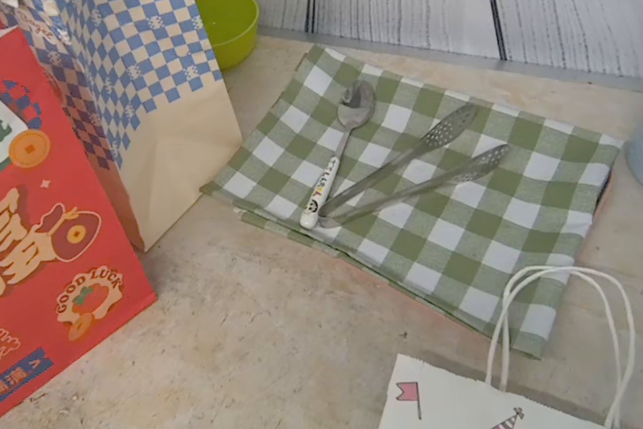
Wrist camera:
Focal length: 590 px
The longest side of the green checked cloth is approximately 30.0 centimetres.
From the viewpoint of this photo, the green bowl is 69.7 centimetres away.
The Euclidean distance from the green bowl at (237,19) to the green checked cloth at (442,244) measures 35.0 centimetres.
